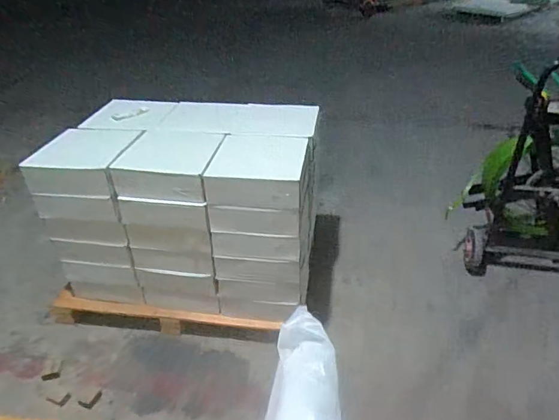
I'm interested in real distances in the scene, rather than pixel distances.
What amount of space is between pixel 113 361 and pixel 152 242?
0.488 meters

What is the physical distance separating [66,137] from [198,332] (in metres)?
0.920

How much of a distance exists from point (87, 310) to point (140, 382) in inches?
16.81

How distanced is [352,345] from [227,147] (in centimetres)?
93.7

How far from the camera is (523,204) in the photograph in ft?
6.805

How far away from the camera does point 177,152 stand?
1.666 meters

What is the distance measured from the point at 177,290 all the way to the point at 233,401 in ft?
1.564

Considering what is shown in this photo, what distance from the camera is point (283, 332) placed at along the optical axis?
81.6 cm

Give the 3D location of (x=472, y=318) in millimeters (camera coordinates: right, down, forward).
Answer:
(837, 470, 1878)

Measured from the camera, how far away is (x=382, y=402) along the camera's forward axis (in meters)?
1.533

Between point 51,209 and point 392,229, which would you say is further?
point 392,229

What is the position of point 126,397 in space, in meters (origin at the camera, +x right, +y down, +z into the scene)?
(-0.563, 0.688, 1.590)

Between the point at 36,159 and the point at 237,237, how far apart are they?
755 mm

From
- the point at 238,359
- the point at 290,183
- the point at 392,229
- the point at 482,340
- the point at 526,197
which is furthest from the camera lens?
the point at 392,229

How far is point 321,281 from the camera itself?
207.0cm

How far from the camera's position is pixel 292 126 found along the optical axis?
176.8 centimetres

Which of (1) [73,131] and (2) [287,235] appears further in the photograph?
(1) [73,131]

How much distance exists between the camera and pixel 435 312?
189.7 centimetres

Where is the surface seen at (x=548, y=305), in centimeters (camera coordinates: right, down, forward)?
(119.3, 42.4, 191.9)

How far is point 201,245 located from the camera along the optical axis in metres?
1.569

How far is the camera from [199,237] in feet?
5.080

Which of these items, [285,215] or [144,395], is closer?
[285,215]

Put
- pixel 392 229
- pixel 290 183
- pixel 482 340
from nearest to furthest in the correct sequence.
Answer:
1. pixel 290 183
2. pixel 482 340
3. pixel 392 229
